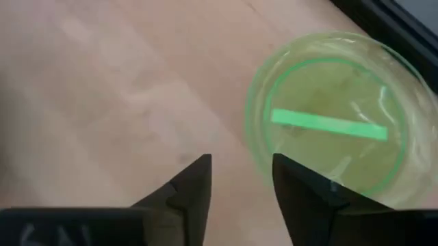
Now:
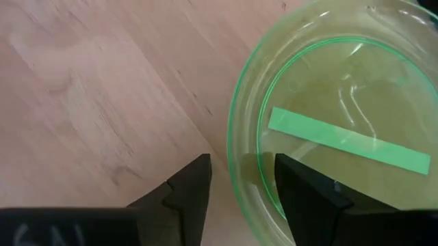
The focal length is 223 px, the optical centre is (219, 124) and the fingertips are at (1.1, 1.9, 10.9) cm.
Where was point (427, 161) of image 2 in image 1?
[385, 132]
